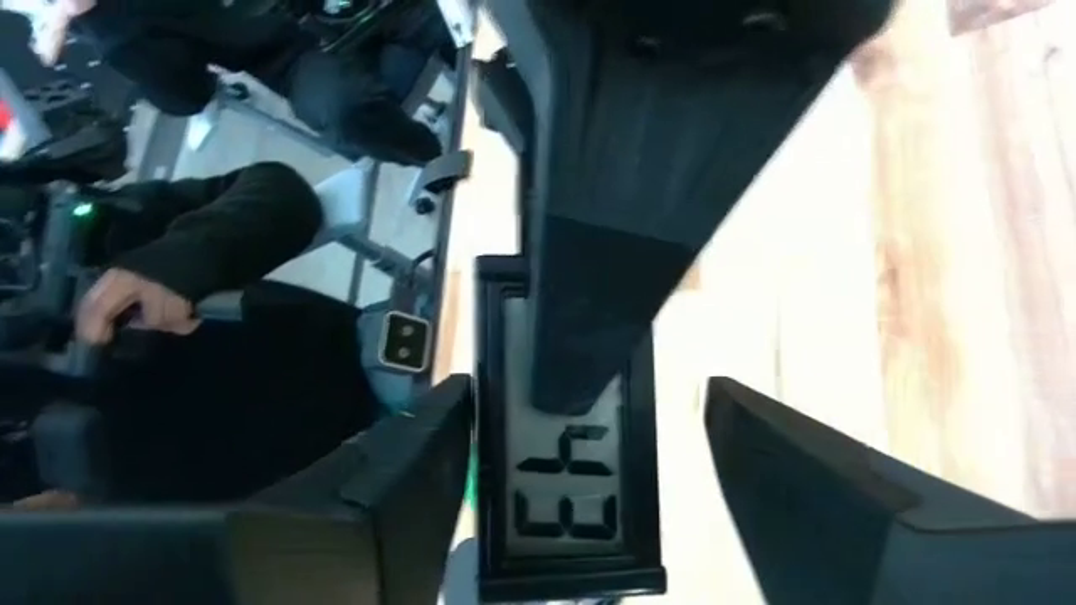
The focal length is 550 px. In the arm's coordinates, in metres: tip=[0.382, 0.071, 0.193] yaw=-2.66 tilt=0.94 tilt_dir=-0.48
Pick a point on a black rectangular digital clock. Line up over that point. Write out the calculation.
Black rectangular digital clock: pixel (564, 488)
Where the gripper would land: (590, 397)
Gap right in the image ≈ -0.003 m
Gap up in the image ≈ -0.018 m
Image right, in the arm's axes = (cos(yaw), sin(yaw)) = (cos(-2.66), sin(-2.66)) = (-0.886, -0.463)
Image up, in the arm's axes = (-sin(yaw), cos(yaw)) = (0.463, -0.886)
Move = gap right * image right + gap up * image up = -0.003 * (-0.886, -0.463) + (-0.018) * (0.463, -0.886) = (-0.006, 0.017) m
New position = tip + move = (0.382, 0.071) + (-0.006, 0.017) = (0.376, 0.088) m
Distance to move = sqrt((-0.006)^2 + 0.017^2) = 0.018 m
Lined up before the move (within 0.02 m)? 0.018 < 0.02, so yes
